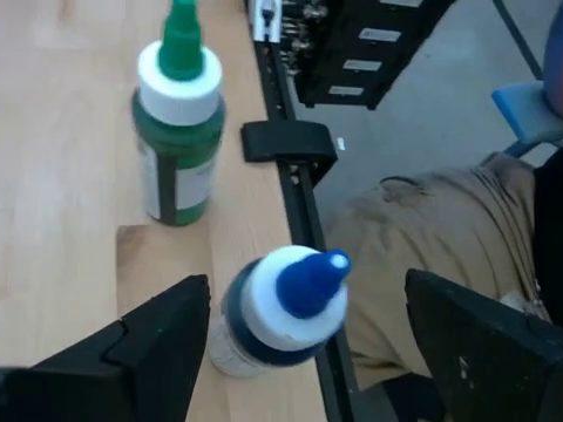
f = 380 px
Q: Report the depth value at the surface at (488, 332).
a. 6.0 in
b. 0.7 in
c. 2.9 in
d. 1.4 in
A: c. 2.9 in
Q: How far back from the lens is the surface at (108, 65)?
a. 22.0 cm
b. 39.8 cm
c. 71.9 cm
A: a. 22.0 cm
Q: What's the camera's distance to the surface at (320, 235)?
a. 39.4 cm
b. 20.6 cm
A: b. 20.6 cm
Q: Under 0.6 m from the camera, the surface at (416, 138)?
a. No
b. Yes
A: a. No
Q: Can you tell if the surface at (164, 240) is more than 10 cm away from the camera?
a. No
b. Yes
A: b. Yes
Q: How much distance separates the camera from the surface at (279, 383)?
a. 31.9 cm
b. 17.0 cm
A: b. 17.0 cm
